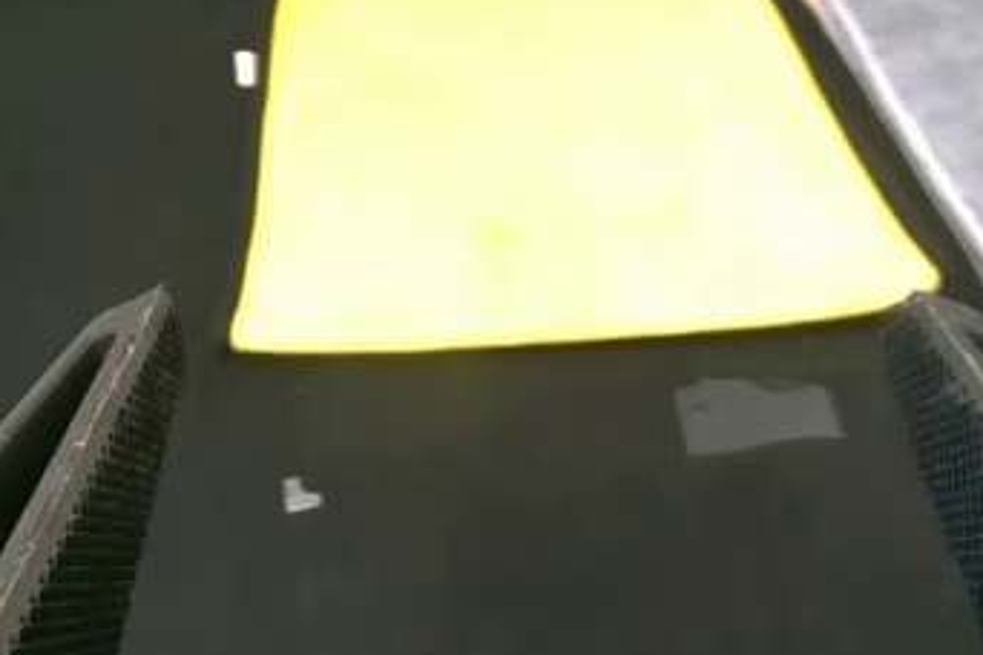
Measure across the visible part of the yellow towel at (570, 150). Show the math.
Physical span ≈ 28.5 cm
Edge pixels: (259, 161), (848, 141)
Span in pixels = √((848 − 259)² + (161 − 141)²) = 589 px
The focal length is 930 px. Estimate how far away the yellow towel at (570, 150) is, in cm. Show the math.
Distance = focal length × physical span / span in pixels = 930 × 28.5 / 589 = 45.0 cm
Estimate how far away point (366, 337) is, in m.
0.38
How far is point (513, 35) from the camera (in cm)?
49.7
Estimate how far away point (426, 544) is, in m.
0.33
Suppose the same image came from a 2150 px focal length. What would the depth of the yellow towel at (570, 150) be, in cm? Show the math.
Distance = focal length × physical span / span in pixels = 2150 × 28.5 / 589 = 104.0 cm
